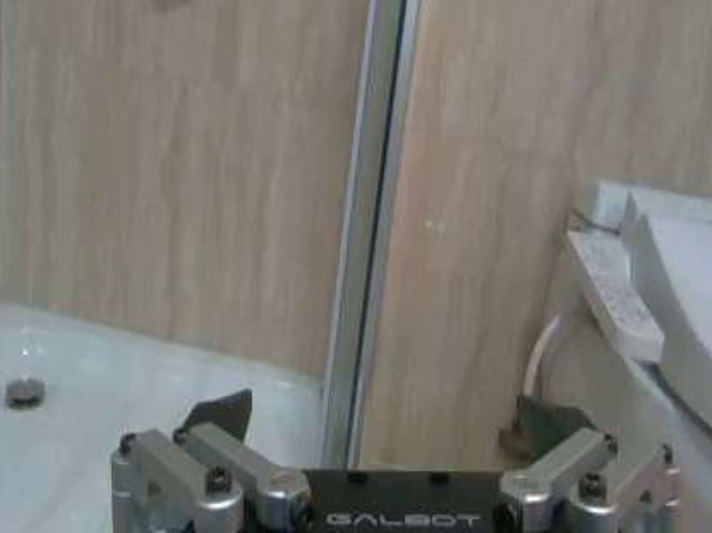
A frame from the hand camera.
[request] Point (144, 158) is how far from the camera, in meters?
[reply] 1.21 m
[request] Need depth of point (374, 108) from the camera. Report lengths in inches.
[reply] 31 in
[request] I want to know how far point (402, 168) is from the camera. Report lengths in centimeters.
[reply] 115 cm
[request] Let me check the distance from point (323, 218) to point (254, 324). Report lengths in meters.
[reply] 0.24 m
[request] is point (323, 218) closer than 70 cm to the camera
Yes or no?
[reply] no
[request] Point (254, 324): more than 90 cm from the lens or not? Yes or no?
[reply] yes
